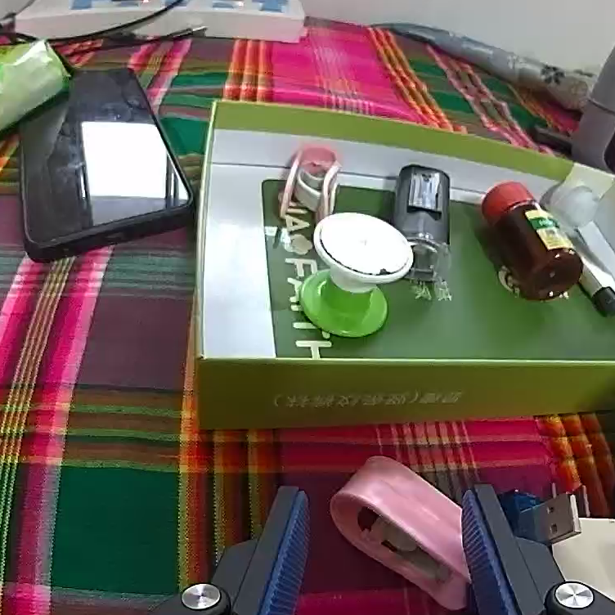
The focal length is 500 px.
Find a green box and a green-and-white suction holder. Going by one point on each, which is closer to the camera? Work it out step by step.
Green box: pixel (448, 332), depth ≈ 19.7 cm
Green-and-white suction holder: pixel (366, 254), depth ≈ 16.0 cm
Compare the depths: 16.0 < 19.7
Answer: green-and-white suction holder
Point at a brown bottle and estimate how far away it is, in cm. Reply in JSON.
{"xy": [530, 240], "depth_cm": 21.1}
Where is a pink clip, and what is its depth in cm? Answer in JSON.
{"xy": [389, 513], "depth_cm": 12.4}
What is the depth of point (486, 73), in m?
0.448
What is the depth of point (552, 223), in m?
0.214
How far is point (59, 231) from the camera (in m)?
0.163
